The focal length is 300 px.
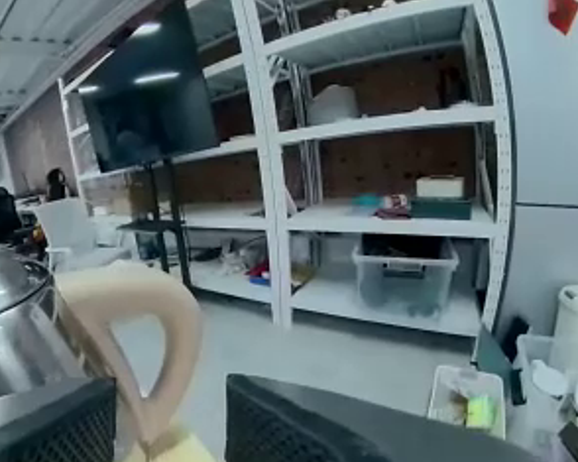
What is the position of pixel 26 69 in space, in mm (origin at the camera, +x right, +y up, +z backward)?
(-3567, 2479, -2823)

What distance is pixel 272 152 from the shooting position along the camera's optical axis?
1446mm

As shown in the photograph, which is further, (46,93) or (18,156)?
(18,156)

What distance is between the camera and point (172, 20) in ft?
3.608

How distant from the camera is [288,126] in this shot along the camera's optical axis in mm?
1972

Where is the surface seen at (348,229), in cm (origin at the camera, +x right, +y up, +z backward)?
(27.1, 0.9, -141.6)

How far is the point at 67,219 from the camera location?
179.8 centimetres

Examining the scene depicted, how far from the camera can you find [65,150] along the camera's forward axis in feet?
10.457

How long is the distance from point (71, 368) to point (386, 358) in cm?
150.5

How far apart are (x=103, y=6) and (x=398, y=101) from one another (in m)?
3.059

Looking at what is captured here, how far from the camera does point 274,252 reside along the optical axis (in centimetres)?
157.6

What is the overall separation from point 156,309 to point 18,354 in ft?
0.309

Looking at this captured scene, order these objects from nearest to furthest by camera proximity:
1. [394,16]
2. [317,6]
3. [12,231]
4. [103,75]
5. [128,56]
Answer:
[394,16], [128,56], [103,75], [317,6], [12,231]

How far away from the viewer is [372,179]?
6.355 ft

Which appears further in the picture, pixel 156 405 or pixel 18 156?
pixel 18 156

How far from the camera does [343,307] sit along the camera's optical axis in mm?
1526

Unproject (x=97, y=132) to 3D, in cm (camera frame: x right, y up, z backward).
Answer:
(-127.2, 70.9, -169.2)

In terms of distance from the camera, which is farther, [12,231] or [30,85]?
[30,85]

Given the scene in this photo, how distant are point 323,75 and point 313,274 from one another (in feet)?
4.025

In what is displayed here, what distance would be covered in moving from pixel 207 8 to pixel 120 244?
1801mm

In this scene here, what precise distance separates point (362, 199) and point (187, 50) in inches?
44.22

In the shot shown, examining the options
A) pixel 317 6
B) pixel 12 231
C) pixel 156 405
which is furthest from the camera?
pixel 12 231

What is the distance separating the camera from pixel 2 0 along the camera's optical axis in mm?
1410
